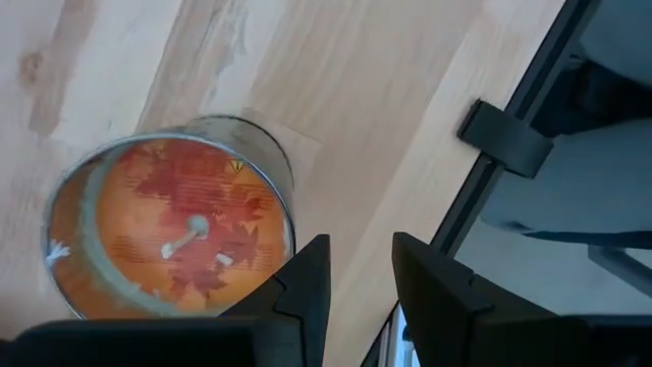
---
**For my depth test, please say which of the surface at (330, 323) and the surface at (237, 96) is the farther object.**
The surface at (330, 323)

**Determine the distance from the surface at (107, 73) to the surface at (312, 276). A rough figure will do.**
~16 centimetres

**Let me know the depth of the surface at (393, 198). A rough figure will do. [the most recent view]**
~20 centimetres

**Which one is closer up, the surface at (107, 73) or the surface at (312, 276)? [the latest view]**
The surface at (312, 276)

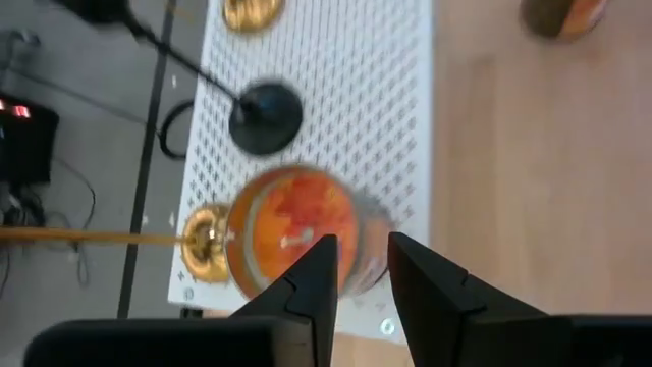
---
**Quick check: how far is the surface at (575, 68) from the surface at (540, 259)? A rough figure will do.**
~19 centimetres

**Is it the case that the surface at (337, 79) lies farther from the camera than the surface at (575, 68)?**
No

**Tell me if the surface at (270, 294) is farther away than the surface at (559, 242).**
No

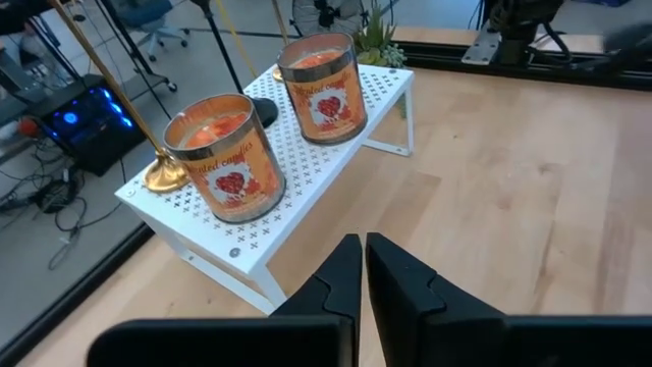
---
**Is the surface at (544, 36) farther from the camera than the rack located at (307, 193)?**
Yes

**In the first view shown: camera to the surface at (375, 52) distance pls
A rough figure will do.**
~18 centimetres

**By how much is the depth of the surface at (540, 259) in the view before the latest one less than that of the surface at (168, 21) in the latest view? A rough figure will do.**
397 centimetres

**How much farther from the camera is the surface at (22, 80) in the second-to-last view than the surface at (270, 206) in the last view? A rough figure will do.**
193 centimetres

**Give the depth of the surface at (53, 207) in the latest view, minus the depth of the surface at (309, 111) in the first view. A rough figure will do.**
188 centimetres

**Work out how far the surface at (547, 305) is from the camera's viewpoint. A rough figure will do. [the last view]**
~32 centimetres

